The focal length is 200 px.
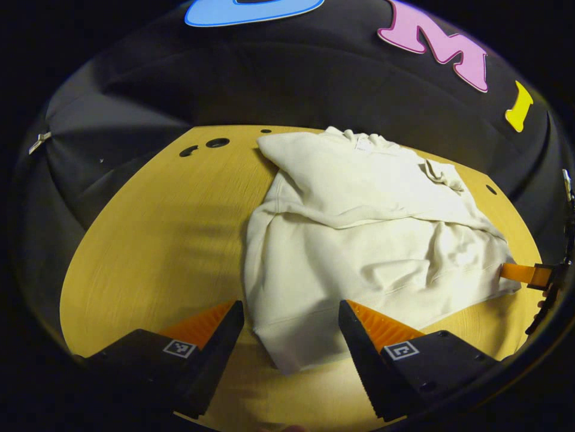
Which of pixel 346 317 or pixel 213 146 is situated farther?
pixel 213 146

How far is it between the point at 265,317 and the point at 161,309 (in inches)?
4.32

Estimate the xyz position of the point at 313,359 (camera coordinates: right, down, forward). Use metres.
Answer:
(0.020, 0.134, 0.115)

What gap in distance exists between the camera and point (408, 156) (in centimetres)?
37.4

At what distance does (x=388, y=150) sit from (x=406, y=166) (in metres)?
0.11

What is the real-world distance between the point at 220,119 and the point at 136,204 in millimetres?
352

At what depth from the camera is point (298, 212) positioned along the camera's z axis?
21.1cm

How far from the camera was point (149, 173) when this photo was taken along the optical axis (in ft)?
0.99

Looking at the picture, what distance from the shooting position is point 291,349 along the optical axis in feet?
0.40

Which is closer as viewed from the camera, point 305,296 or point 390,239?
point 305,296

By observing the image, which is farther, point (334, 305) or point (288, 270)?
point (288, 270)

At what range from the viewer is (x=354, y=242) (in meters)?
0.21

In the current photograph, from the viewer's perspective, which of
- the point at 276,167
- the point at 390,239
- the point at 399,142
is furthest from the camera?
the point at 399,142

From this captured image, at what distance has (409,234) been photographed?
21.9 cm

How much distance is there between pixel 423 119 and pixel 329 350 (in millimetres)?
564

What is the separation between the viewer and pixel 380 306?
5.73 inches

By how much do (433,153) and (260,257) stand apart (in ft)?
1.98

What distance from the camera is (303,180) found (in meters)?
0.25

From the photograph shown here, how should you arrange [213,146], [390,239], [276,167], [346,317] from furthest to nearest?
[213,146] > [276,167] > [390,239] > [346,317]

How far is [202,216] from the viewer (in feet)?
0.75

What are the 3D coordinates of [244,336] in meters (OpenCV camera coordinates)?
(-0.039, 0.119, 0.134)

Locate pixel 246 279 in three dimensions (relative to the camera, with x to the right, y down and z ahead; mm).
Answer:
(-39, 68, 168)

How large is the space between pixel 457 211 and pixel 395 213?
14.7 centimetres
